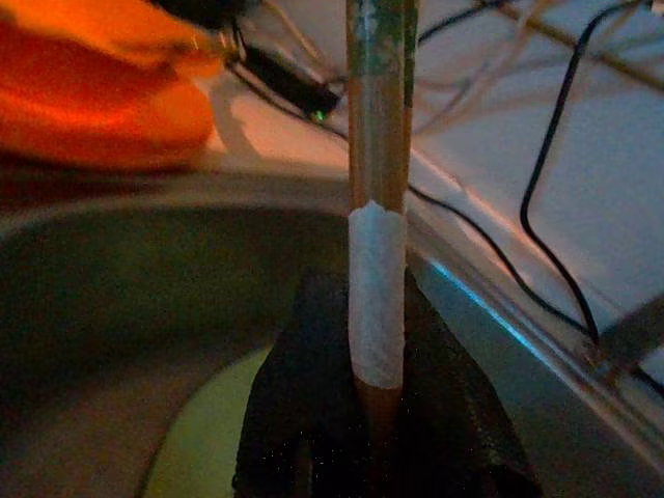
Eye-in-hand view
Could you estimate how far the wooden stick at (376, 208) is from the camera? A rough figure will do.
57 millimeters.

Distance from camera to pixel (526, 60): does it exceed 700 millimeters? Answer yes or no.
No.

How far away does pixel (321, 364) sit from the point where this was shot? A rough figure will do.
64 millimeters.

How far off is pixel (618, 460) from whoever took this picture? A rough figure will do.
283 millimeters.

